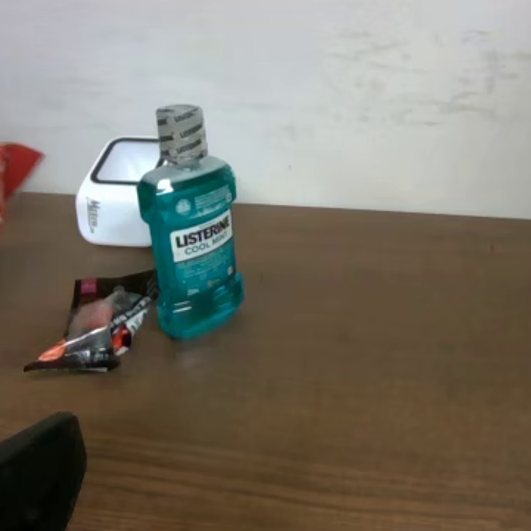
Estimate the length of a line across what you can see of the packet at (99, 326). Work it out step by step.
Actual size ≈ 5.8 cm
Opposite edges: (70, 309), (130, 345)
Apparent size = √((130 − 70)² + (345 − 309)²) = 70 px
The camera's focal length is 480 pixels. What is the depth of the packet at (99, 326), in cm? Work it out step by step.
Depth = focal length × actual size ÷ apparent size = 480 × 5.8 ÷ 70 = 39.8 cm
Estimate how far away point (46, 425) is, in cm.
8.4
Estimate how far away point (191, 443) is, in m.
0.297
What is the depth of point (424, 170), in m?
0.600
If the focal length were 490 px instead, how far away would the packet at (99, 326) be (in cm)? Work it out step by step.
Depth = focal length × actual size ÷ apparent size = 490 × 5.8 ÷ 70 = 40.6 cm
